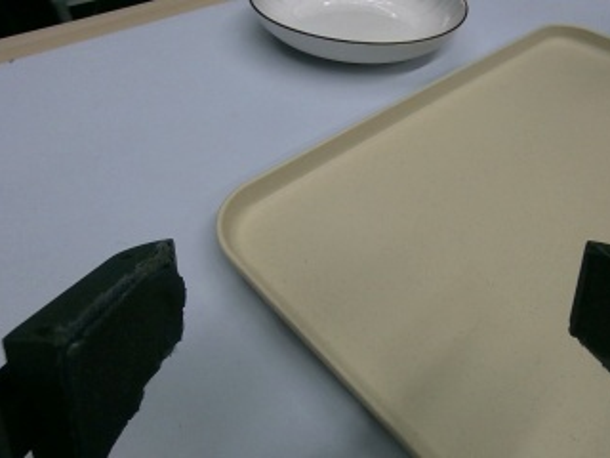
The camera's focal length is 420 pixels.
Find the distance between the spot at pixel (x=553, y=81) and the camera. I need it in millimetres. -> 310 millimetres
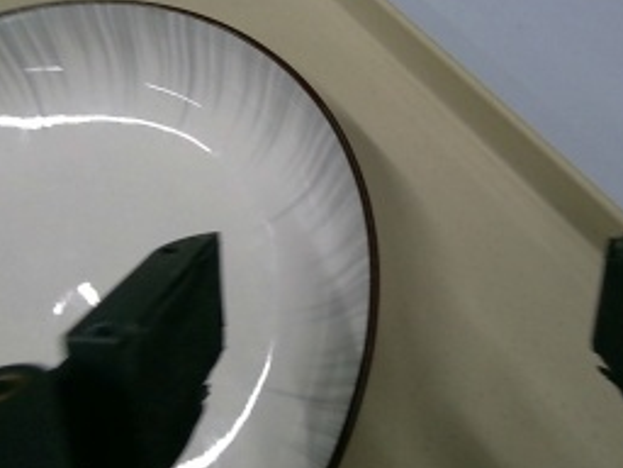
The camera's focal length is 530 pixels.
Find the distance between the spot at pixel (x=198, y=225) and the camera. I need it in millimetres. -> 164 millimetres
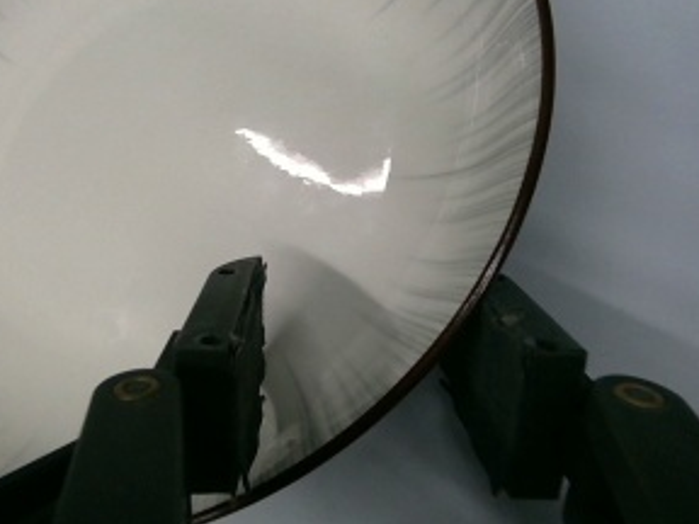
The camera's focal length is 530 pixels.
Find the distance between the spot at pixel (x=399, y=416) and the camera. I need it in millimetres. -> 116 millimetres
